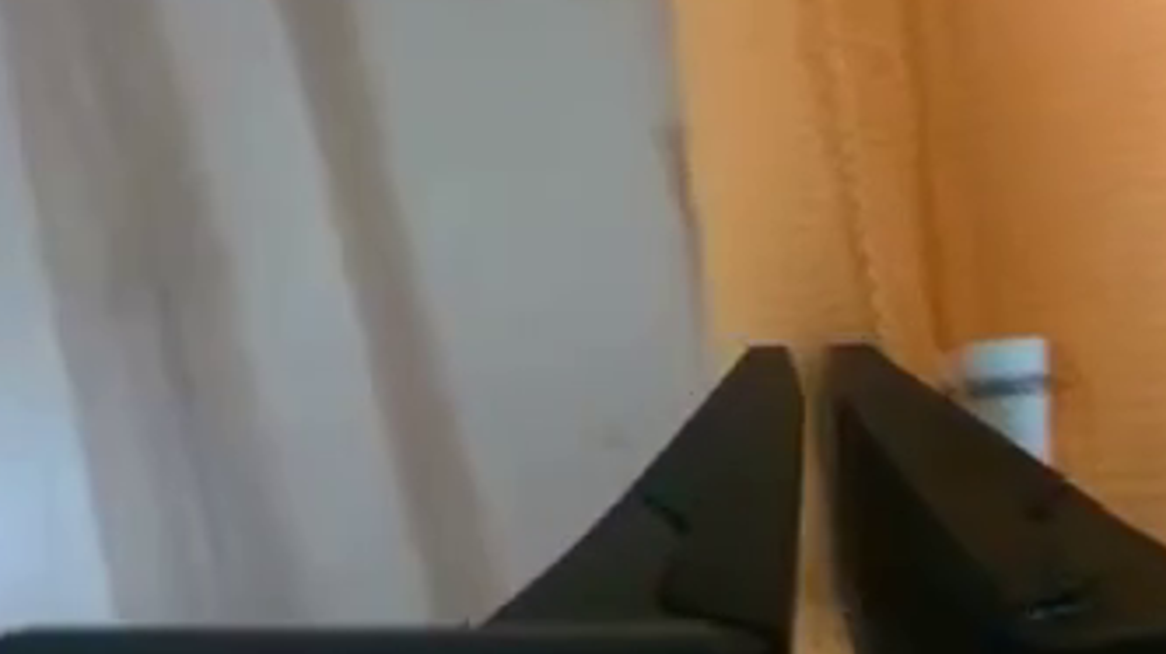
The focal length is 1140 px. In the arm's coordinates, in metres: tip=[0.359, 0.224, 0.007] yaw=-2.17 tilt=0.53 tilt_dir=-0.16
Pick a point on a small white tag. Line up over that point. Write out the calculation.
Small white tag: at (1006, 389)
Spot straight below the gripper: (831, 374)
Gap right in the picture ≈ 0.019 m
Gap up in the picture ≈ -0.001 m
Picture right, in the arm's axes = (cos(yaw), sin(yaw)) = (cos(-2.17), sin(-2.17)) = (-0.564, -0.826)
Picture up, in the arm's axes = (-sin(yaw), cos(yaw)) = (0.826, -0.564)
Move = gap right × picture right + gap up × picture up = 0.019 × (-0.564, -0.826) + (-0.001) × (0.826, -0.564) = (-0.012, -0.015) m
Target = tip + move = (0.359, 0.224) + (-0.012, -0.015) = (0.347, 0.209) m
Length of the move = √((-0.012)² + (-0.015)²) = 0.019 m
Lined up before the move (within 0.02 m)? 0.019 < 0.02, so yes
